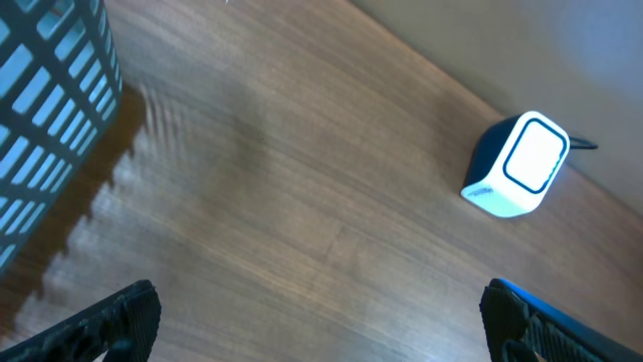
1. Measure the sideways offset of the blue-grey slatted basket @ 61,81 from the jaws.
Options: left: 16.4cm | right: 16.4cm
left: 16.4cm
2. How far does the hand need to go straight ahead to be even with the blue-grey slatted basket @ 61,81?
Options: 8.5cm | 13.9cm | 5.2cm
13.9cm
3. To have my jaws aim straight at the blue-grey slatted basket @ 61,81, which way in my camera view: up or down?
Options: down | up
up
